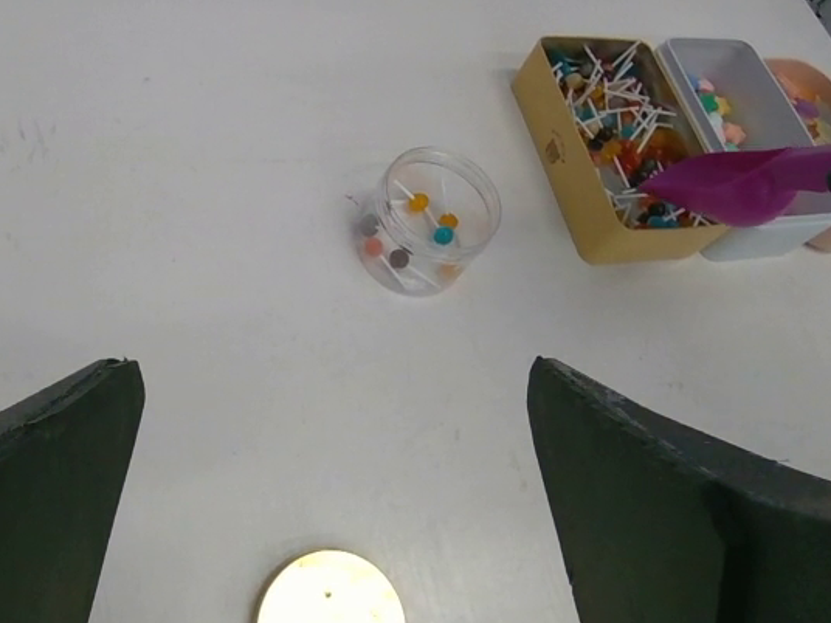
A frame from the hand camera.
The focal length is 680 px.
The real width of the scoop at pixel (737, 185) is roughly 49 mm.
